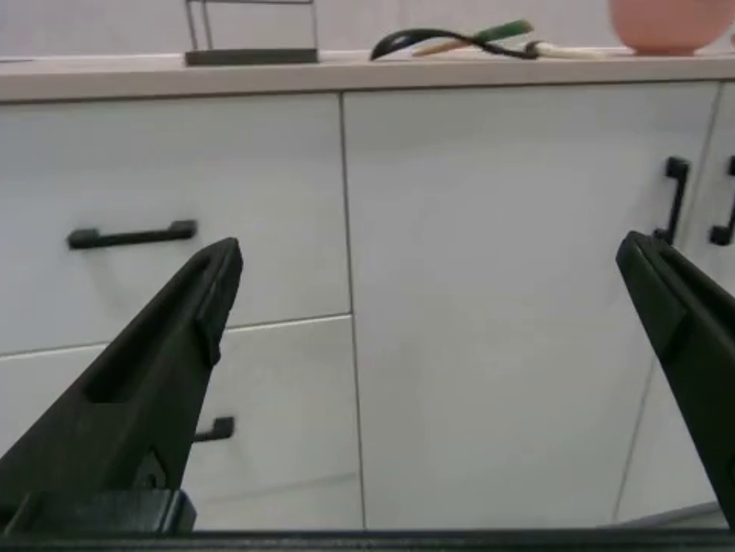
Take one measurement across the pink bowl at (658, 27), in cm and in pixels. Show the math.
Real span: about 12.5 cm
Edges: (614, 27), (728, 27)
Apparent span = 728 - 614 = 114 px
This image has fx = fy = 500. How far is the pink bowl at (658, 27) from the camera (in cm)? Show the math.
Depth = focal length * real span / apparent span = 500 * 12.5 / 114 = 54.8 cm
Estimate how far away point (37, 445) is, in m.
0.074
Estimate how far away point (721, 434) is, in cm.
9.3
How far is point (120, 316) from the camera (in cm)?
47.4
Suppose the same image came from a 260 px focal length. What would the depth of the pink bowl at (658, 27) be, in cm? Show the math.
Depth = focal length * real span / apparent span = 260 * 12.5 / 114 = 28.5 cm
